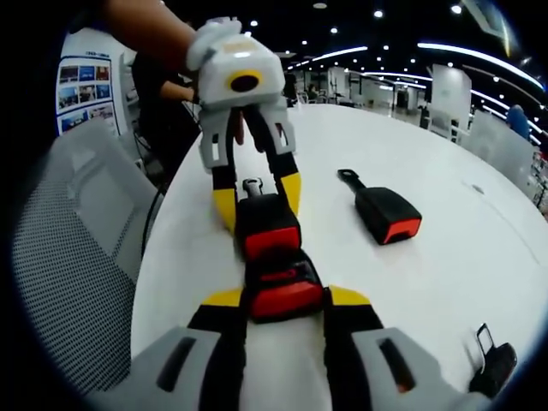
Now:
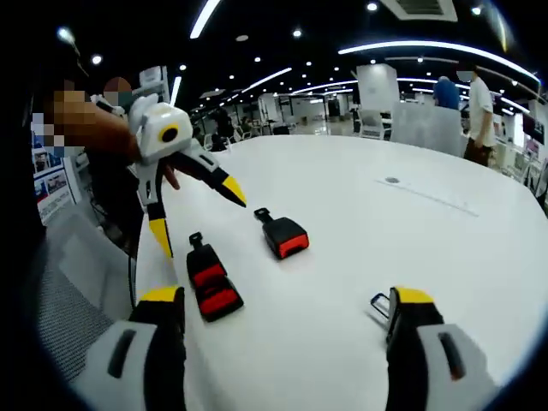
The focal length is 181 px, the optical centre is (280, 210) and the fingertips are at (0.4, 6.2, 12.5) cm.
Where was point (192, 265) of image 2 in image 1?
[246, 220]
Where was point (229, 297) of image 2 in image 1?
[306, 295]
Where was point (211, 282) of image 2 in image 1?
[276, 257]
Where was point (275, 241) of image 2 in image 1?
[384, 219]
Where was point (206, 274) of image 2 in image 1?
[269, 240]
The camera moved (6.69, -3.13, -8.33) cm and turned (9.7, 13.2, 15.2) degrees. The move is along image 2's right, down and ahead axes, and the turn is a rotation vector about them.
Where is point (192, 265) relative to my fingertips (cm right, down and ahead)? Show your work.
In image 1: (246, 220)
Lens distortion: too large to triangulate
Depth by eye: about 21.8 cm
Right of the camera: about -12.0 cm
Down from the camera: about 7.5 cm
From the fingertips = (right, down, depth) - fingertips = (-12.0, 7.5, 21.8) - (0.4, 6.2, 12.5) = (-12.4, 1.3, 9.3) cm
Between the fingers? no
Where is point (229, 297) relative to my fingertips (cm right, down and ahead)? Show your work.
In image 1: (306, 295)
Lens distortion: too large to triangulate
Depth by eye: about 17.8 cm
Right of the camera: about -5.7 cm
Down from the camera: about 9.6 cm
From the fingertips = (right, down, depth) - fingertips = (-5.7, 9.6, 17.8) - (0.4, 6.2, 12.5) = (-6.1, 3.4, 5.3) cm
Between the fingers? no
